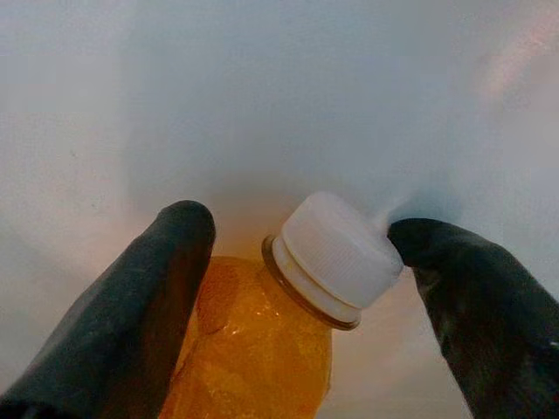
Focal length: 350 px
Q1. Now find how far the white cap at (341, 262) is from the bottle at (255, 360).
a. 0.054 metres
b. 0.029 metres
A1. b

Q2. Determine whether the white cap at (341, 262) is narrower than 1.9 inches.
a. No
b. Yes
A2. b

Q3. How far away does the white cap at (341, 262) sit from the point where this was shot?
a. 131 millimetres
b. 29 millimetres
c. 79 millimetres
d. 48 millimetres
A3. c

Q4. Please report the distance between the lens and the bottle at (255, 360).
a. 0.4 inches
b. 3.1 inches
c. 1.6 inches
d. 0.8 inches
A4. b

